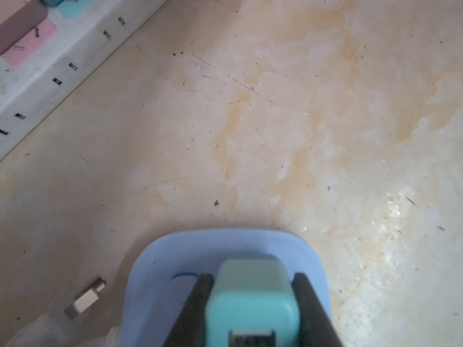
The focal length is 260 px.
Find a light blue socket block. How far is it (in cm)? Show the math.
Pixel: (252, 312)
Opposite edges: (205, 316), (299, 316)
Size in pixels = 299 - 205 = 94 px
Physical size ≈ 2.5 cm
Depth = focal length · physical size / size in pixels = 260 · 2.5 / 94 = 6.9 cm
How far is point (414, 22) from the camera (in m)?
0.19
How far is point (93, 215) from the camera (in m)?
0.16
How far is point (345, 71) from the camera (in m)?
0.18
